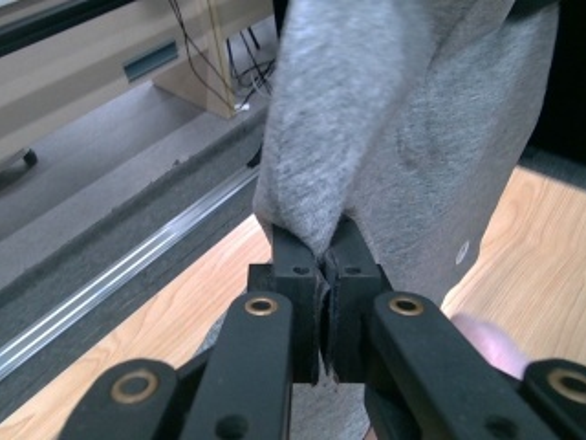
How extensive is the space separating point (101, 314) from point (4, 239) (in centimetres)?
52.3

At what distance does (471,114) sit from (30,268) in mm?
1395

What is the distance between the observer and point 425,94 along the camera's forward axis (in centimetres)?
12.2

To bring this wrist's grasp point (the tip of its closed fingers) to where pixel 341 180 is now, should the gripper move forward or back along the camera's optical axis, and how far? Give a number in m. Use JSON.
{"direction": "back", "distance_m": 0.023}

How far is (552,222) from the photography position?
471 mm

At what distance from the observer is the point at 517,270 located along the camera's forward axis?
42.9cm

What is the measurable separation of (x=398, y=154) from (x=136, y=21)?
1.327 m

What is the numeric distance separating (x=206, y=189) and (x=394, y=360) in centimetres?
137.7

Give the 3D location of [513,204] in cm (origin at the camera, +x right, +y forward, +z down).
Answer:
(26.5, 49.3, -1.9)

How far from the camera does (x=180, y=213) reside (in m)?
1.320

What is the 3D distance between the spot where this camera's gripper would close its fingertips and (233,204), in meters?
1.252

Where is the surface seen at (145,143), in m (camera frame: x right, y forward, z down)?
(-0.604, 1.589, -0.311)

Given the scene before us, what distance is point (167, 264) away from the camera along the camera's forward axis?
1185 millimetres

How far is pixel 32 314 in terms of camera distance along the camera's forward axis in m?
1.086

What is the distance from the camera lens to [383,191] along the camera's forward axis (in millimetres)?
135

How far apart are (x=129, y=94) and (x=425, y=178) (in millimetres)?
1998

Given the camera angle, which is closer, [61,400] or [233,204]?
[61,400]

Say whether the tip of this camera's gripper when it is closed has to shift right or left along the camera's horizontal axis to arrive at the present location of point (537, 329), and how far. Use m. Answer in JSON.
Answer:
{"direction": "right", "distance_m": 0.226}

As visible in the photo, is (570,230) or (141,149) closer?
(570,230)

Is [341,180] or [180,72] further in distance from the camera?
[180,72]

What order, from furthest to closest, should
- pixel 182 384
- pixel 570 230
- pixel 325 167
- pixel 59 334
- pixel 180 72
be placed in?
pixel 180 72, pixel 59 334, pixel 570 230, pixel 325 167, pixel 182 384

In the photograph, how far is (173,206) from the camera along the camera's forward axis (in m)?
1.343

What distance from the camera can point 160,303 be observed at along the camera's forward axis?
0.424 metres

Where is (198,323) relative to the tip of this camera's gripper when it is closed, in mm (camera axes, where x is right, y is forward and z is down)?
(-101, 291, 99)

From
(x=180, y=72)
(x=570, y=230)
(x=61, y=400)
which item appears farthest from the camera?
(x=180, y=72)

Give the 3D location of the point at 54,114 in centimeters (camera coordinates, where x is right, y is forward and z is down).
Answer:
(-71.1, 113.4, -31.3)

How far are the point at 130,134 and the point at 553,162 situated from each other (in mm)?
1577
